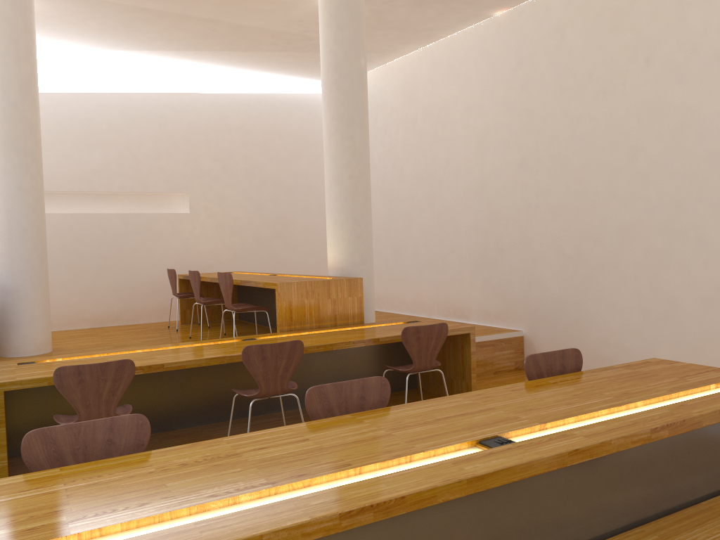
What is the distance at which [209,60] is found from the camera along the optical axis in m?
7.67

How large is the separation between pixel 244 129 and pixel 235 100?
393 mm

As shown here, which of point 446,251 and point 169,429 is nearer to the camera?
point 169,429

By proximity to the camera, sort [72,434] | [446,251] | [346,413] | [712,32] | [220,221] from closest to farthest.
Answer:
[72,434], [346,413], [712,32], [446,251], [220,221]

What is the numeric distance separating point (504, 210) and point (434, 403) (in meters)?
4.05

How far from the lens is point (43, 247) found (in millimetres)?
5652

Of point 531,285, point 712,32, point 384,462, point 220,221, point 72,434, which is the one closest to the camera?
point 384,462

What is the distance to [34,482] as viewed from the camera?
175cm

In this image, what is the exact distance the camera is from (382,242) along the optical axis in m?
8.25

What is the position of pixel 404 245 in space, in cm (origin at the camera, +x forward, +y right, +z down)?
(778, 56, -31)

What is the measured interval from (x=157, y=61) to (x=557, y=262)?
5352mm

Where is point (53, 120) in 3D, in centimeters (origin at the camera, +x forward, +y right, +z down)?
(728, -359, -175)

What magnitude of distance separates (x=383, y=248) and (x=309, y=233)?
129cm

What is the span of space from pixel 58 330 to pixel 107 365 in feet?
15.5

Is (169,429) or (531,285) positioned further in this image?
(531,285)

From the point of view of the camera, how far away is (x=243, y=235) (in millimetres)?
8451

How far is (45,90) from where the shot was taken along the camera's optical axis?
7349mm

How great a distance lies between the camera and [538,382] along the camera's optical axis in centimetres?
278

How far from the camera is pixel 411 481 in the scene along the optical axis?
1.67 m

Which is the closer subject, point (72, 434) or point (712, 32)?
point (72, 434)

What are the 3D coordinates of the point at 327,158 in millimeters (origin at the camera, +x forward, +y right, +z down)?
(5683, -298, -1016)

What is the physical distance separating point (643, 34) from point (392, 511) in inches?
179

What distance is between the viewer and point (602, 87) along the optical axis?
513cm
